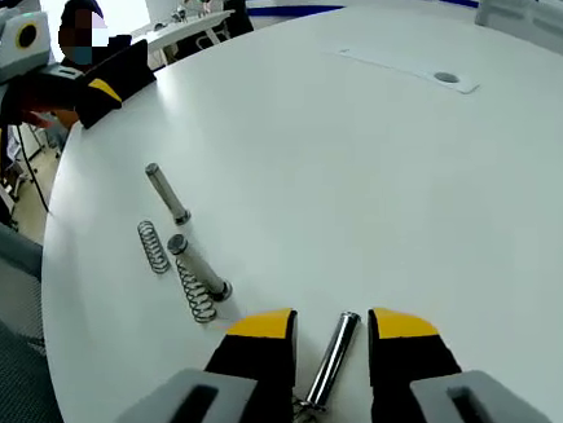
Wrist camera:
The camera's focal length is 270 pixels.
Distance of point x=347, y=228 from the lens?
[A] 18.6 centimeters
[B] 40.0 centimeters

A

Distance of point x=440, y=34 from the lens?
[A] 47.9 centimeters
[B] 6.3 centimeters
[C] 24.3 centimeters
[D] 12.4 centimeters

A

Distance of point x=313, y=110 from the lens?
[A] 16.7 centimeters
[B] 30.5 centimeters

B

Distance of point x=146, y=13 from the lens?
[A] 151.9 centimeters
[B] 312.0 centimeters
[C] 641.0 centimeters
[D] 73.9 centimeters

B

